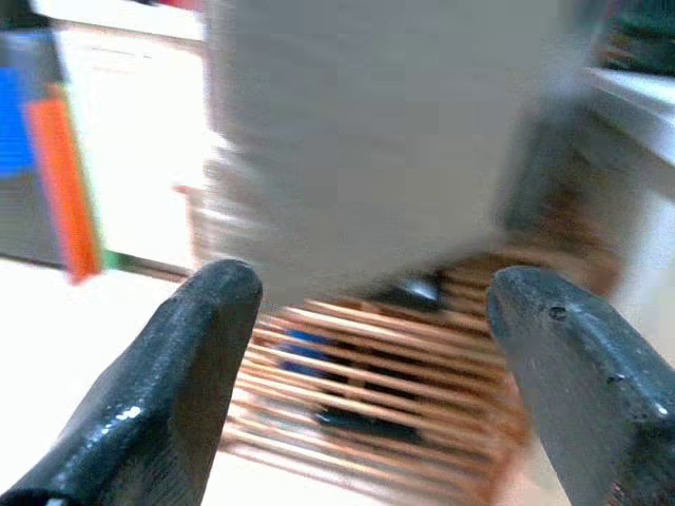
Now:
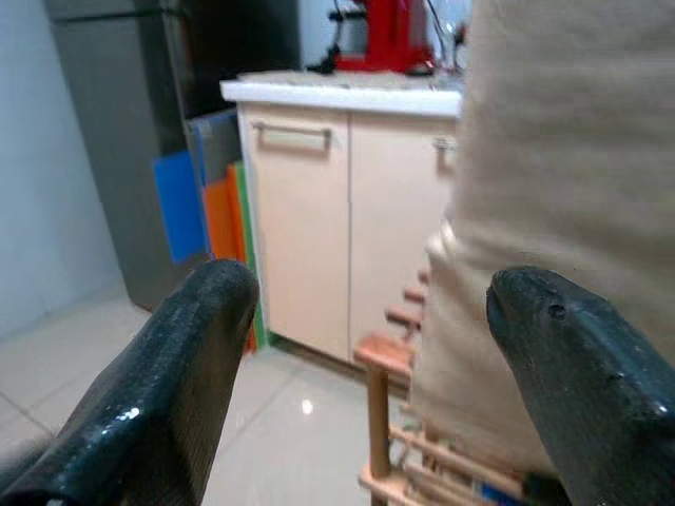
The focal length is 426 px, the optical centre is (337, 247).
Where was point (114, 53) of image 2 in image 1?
out of view
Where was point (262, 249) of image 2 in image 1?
[95, 168]
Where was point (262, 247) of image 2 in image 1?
[95, 166]
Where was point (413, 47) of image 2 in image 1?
out of view
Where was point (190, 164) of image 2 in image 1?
[6, 80]
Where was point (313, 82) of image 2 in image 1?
[134, 8]
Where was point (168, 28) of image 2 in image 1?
out of view
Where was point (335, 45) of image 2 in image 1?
out of view
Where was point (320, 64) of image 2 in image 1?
out of view
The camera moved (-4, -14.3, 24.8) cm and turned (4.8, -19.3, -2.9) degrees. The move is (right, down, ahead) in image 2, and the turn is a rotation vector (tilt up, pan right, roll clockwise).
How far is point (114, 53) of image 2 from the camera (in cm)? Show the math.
Same point in image 1: out of view, so can't triangulate
Estimated depth ≈ 103.1 cm
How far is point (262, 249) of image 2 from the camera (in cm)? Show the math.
Same point in image 1: (95, 168)
Lens distortion: small
Without the rotation = (95, 168) rotated by (-4.8, 19.3, 2.9) degrees = (264, 204)
Disparity in y = 204 - 249 = -45 px
Pixels from centre = 204 - 247 = -43 px
Depth = (focal length × move down - pixels from centre × move ahead) / disparity = (426 × (-14.3) - (-43) × 24.8) / (-45) = (-6091.8 - (-1066.4)) / (-45) = -5025.4 / (-45) = 111.7 cm
